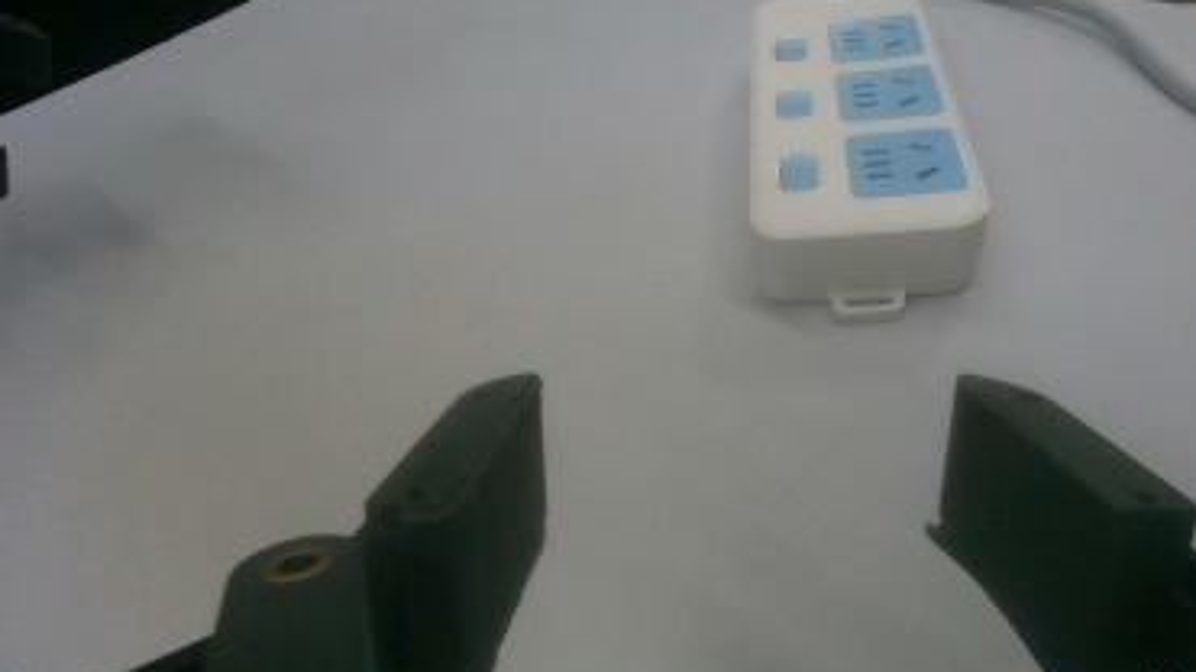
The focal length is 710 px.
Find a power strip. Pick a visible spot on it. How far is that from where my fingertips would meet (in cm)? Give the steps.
Where the fingertips would meet: at (739, 415), depth ≈ 11.2 cm
Power strip: at (867, 185), depth ≈ 21.8 cm
Ahead = object depth − fingertip depth = 21.8 − 11.2 = 10.6 cm
Right of the fingertips ≈ 4.8 cm
Down from the fingertips ≈ -6.5 cm
Distance = √(ahead² + right² + down²) = √(10.6² + 4.8² + (-6.5)²) = 13.3 cm
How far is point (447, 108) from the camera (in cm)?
35.5
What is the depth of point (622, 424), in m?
0.210
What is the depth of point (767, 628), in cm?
16.6
